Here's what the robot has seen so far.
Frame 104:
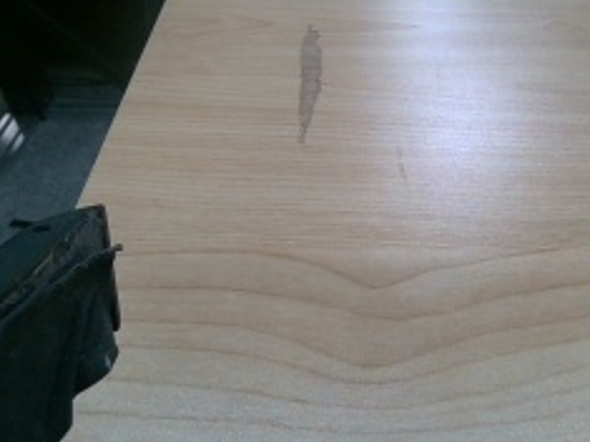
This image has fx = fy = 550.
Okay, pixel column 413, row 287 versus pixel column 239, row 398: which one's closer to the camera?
pixel column 239, row 398
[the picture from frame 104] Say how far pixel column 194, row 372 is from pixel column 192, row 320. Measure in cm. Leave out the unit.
1.6
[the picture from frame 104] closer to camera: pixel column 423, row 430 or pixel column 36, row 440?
pixel column 36, row 440
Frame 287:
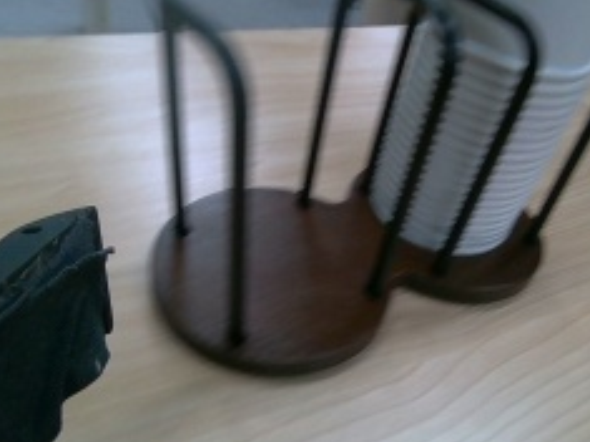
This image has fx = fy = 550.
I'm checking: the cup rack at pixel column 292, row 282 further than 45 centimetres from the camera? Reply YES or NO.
NO
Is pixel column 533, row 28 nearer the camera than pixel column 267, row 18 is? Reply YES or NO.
YES
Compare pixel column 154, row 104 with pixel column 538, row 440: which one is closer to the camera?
pixel column 538, row 440
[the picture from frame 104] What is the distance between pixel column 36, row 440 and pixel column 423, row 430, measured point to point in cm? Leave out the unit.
8.3
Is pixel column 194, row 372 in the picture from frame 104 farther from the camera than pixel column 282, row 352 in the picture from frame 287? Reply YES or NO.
NO
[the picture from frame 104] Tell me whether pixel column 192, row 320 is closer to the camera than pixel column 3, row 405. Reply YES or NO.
NO
